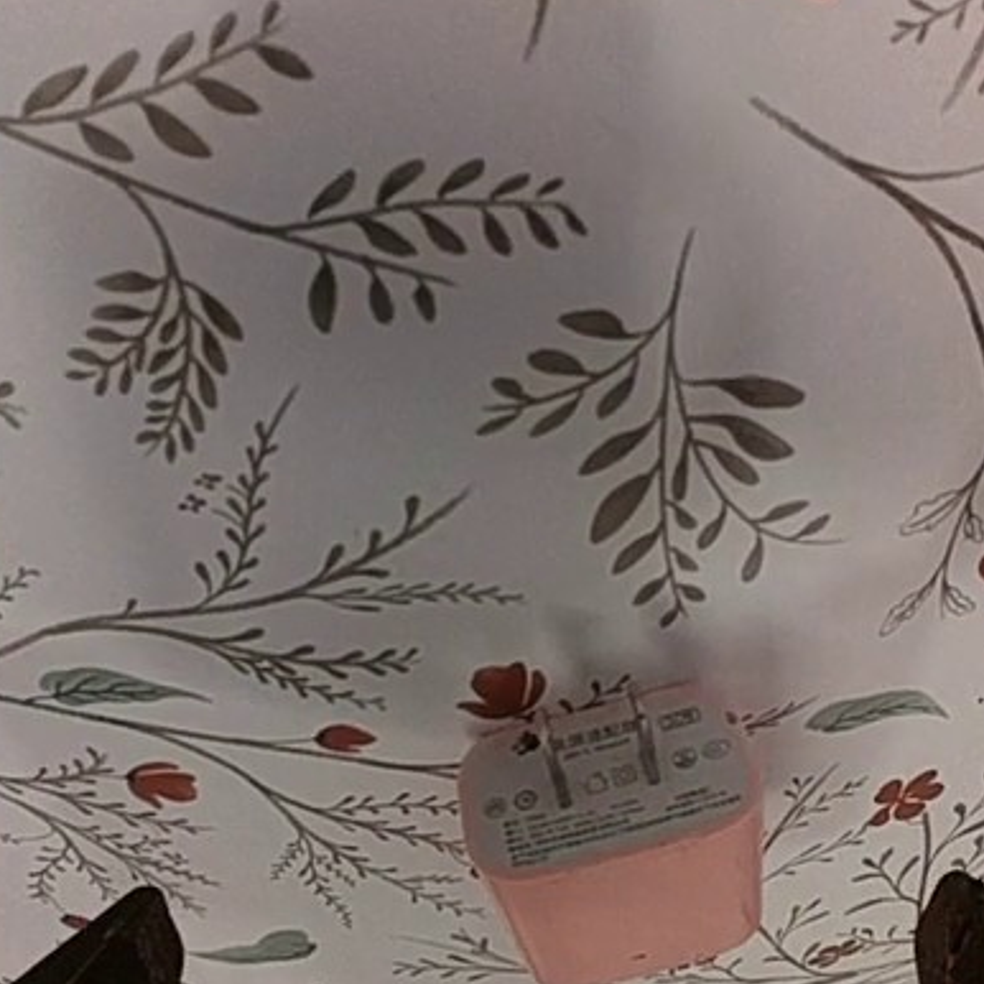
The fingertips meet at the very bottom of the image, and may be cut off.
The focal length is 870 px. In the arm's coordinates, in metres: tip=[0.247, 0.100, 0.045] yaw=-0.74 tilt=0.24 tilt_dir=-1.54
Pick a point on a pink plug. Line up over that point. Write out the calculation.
Pink plug: pixel (613, 817)
Where the gripper would land: (521, 811)
Error right in the image: about 0.012 m
Error up in the image: about -0.003 m
Image right, in the arm's axes = (cos(yaw), sin(yaw)) = (cos(-0.74), sin(-0.74)) = (0.738, -0.674)
Image up, in the arm's axes = (-sin(yaw), cos(yaw)) = (0.674, 0.738)
Move = error right * image right + error up * image up = 0.012 * (0.738, -0.674) + (-0.003) * (0.674, 0.738) = (0.007, -0.010) m
Goal = tip + move = (0.247, 0.100) + (0.007, -0.010) = (0.254, 0.090) m
Length of the move = sqrt(0.007^2 + (-0.010)^2) = 0.012 m
Lined up before moving (within 0.02 m)? 0.012 < 0.02, so yes
